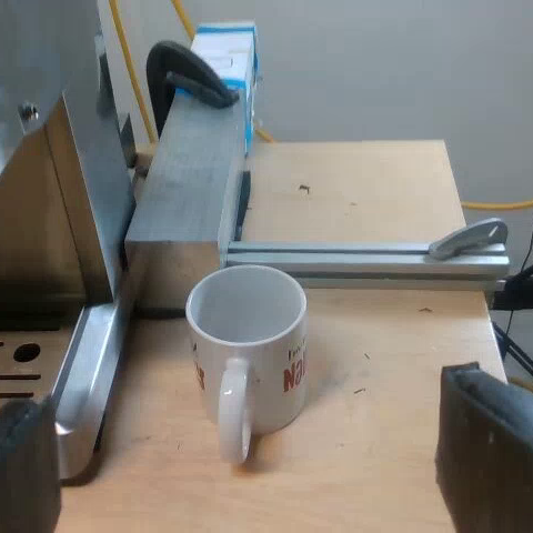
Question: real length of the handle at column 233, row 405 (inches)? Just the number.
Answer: 2.6

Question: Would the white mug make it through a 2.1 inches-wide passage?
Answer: No.

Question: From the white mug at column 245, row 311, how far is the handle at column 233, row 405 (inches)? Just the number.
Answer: 4.2

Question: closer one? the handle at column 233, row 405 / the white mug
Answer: handle

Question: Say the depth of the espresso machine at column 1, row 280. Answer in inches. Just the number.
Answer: 20.7

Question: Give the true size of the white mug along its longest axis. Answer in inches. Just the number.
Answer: 4.7

